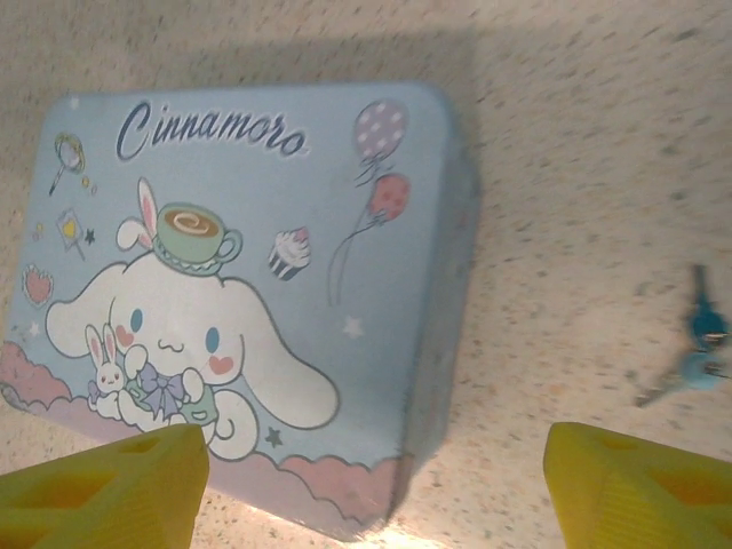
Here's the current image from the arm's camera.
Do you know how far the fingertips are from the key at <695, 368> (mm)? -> 130
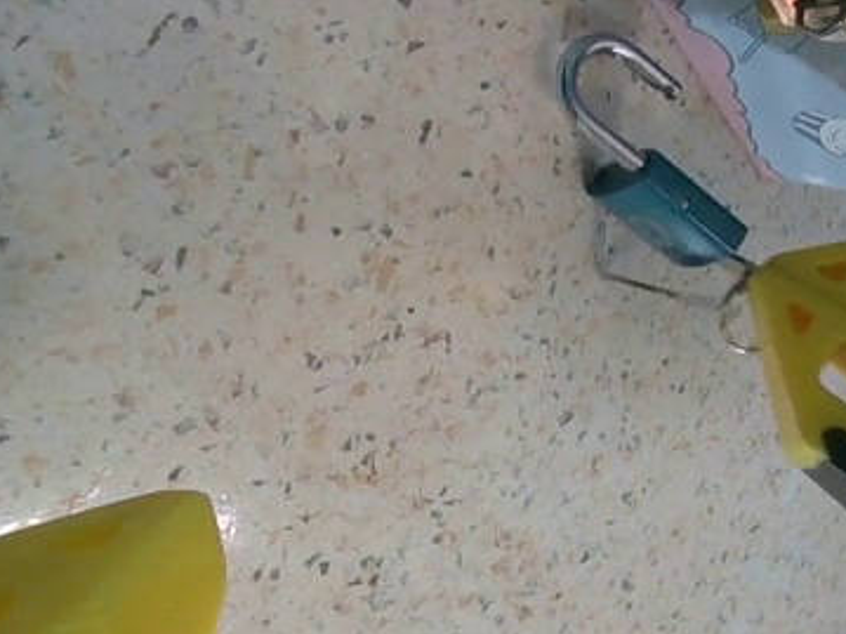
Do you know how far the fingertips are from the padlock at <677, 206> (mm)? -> 87
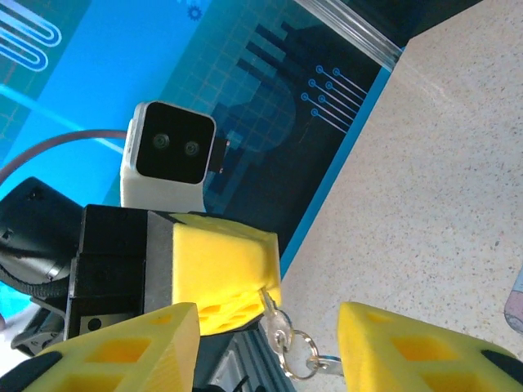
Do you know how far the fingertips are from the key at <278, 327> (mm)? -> 15
